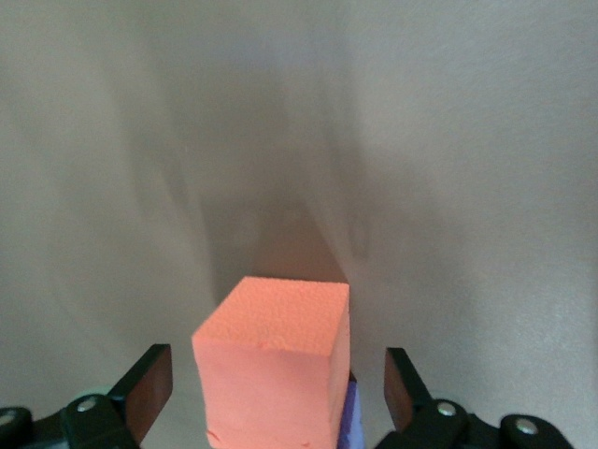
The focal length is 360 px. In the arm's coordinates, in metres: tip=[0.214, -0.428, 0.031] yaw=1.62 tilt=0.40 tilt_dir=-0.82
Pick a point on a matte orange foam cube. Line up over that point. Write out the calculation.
Matte orange foam cube: at (271, 350)
Spot straight below the gripper: (279, 365)
Gap right in the picture ~ 0.006 m (measured in the arm's xy plane; from this camera angle, the point appears left of the landing spot)
Gap up in the picture ~ 0.026 m
Picture right, in the arm's axes = (cos(yaw), sin(yaw)) = (cos(1.62), sin(1.62)) = (-0.049, 0.999)
Picture up, in the arm's axes = (-sin(yaw), cos(yaw)) = (-0.999, -0.049)
Move = gap right * picture right + gap up * picture up = 0.006 * (-0.049, 0.999) + 0.026 * (-0.999, -0.049) = (-0.026, 0.005) m
Goal = tip + move = (0.214, -0.428) + (-0.026, 0.005) = (0.188, -0.423) m
Distance to move = sqrt((-0.026)**2 + 0.005**2) = 0.026 m
Lined up before moving (within 0.02 m)? 0.026 >= 0.02, so no
